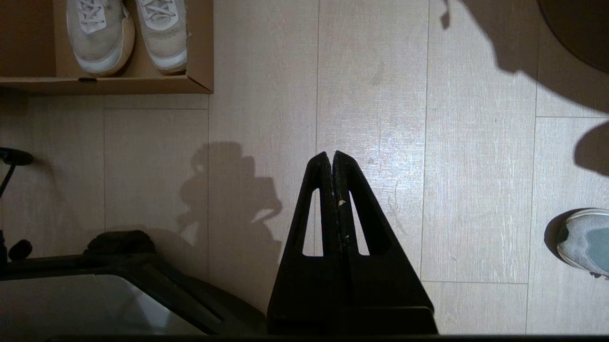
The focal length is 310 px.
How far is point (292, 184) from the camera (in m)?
0.58
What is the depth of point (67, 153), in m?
0.60
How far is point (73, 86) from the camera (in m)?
0.50
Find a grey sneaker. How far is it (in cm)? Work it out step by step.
Location: (584, 242)
Endpoints: (583, 209), (583, 269)
Size in the image = 269 − 209 = 60 px
True size ≈ 10.4 cm
Depth = focal length × true size ÷ size in the image = 310 × 10.4 ÷ 60 = 53.7 cm
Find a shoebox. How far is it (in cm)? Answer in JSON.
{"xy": [142, 85], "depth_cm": 50.2}
